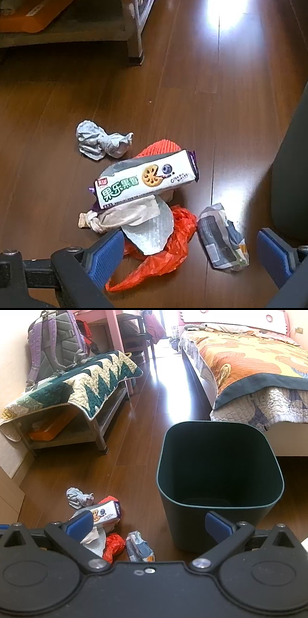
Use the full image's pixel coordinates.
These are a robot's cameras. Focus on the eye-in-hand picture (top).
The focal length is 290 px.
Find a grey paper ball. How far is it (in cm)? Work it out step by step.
Position in the image: (100, 141)
Opposite edges: (96, 161), (105, 131)
Span in the image = √((105 − 96)² + (161 − 131)²) = 31 px
Real span ≈ 6.2 cm
Depth = focal length × real span ÷ span in the image = 290 × 6.2 ÷ 31 = 58.0 cm
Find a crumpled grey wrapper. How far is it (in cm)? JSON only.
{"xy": [222, 239], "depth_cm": 45.1}
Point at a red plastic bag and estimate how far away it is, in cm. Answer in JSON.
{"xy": [163, 255], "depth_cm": 41.3}
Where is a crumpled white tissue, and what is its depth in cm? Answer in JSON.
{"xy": [150, 230], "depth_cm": 43.4}
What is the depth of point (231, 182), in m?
0.540
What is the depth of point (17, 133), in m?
0.571
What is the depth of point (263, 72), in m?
0.699
